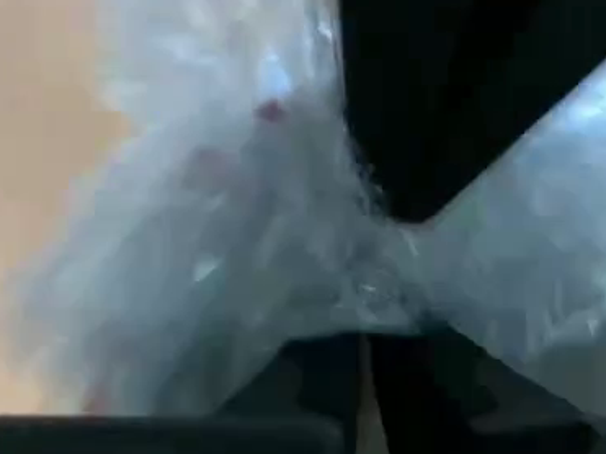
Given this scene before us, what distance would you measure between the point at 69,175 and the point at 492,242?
131mm

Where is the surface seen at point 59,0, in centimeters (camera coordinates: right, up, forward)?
(-7.4, 6.9, 16.3)

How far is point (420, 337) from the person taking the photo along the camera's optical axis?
0.259ft

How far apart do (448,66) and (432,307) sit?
50mm

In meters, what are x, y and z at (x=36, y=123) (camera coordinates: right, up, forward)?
(-0.082, 0.032, 0.167)

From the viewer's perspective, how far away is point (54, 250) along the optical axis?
0.17m

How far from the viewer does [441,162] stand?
0.196 ft

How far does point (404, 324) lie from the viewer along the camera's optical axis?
0.277 feet

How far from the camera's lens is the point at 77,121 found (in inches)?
6.57

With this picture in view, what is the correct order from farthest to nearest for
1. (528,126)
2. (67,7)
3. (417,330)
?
1. (67,7)
2. (417,330)
3. (528,126)

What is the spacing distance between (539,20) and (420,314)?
0.175 feet

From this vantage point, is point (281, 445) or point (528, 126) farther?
point (528, 126)

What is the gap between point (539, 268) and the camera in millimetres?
96

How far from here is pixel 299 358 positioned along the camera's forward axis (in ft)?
0.24

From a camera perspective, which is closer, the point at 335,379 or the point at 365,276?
the point at 335,379

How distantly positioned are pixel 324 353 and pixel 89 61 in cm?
13.3

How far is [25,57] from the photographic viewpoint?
165 millimetres

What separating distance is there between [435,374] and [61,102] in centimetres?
14.7

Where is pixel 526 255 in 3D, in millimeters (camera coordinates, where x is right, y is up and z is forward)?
(41, -5, 95)

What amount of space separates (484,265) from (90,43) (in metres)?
0.14

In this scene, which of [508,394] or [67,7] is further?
[67,7]

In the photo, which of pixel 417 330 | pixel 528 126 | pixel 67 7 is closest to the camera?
pixel 528 126

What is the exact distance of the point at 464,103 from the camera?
0.175ft
